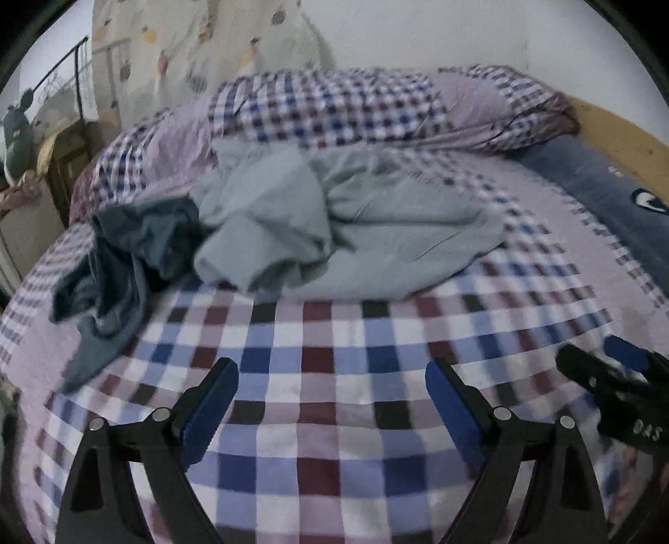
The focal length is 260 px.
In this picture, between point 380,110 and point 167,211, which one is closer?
point 167,211

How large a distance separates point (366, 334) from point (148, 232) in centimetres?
26.4

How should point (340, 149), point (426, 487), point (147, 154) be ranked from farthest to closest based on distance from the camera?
1. point (147, 154)
2. point (340, 149)
3. point (426, 487)

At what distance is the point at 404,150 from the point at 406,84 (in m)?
0.225

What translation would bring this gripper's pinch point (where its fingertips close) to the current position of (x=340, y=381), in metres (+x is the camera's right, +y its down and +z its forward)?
(0.010, 0.031, 0.050)

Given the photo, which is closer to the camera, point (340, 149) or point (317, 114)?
point (340, 149)

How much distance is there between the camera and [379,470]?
0.122 metres

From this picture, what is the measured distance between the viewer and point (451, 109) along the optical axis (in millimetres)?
527

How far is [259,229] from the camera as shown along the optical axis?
0.808 feet

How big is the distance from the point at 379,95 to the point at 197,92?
0.823 meters

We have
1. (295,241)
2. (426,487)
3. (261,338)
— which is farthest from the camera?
(295,241)

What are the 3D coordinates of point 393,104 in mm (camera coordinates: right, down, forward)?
(173, -490, 537)

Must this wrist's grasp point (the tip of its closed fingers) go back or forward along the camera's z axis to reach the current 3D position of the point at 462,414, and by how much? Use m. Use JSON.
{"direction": "back", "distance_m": 0.059}

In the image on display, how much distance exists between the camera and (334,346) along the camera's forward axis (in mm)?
202

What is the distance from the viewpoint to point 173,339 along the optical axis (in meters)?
0.216

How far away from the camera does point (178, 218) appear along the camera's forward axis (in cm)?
25.8

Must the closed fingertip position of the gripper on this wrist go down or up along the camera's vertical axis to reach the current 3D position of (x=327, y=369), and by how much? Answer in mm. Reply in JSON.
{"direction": "down", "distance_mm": 24}

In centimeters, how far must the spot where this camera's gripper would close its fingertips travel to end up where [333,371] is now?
6.1

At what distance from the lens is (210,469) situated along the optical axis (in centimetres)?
12.2

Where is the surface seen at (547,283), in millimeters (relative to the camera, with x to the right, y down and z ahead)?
(283, -9, 243)

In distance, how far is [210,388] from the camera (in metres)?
0.081

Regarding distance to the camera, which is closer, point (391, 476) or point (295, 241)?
point (391, 476)

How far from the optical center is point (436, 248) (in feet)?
0.855

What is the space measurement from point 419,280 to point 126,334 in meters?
0.310

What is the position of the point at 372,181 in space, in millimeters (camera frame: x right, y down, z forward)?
(65, -157, 346)

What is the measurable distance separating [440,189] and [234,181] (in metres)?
0.300

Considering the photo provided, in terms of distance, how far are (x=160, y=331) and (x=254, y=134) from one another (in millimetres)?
550
